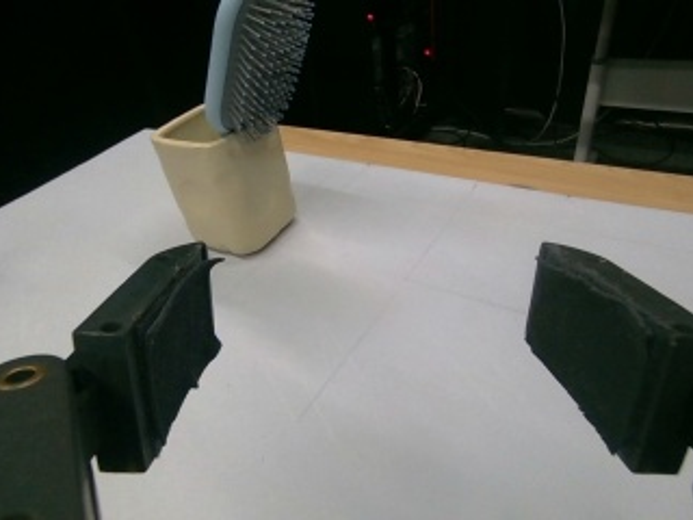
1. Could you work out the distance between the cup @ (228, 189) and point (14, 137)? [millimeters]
1027
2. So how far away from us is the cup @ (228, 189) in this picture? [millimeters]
357
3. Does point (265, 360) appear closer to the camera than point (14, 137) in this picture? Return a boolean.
true
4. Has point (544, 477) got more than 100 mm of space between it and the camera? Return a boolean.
true
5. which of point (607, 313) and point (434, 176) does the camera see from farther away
point (434, 176)
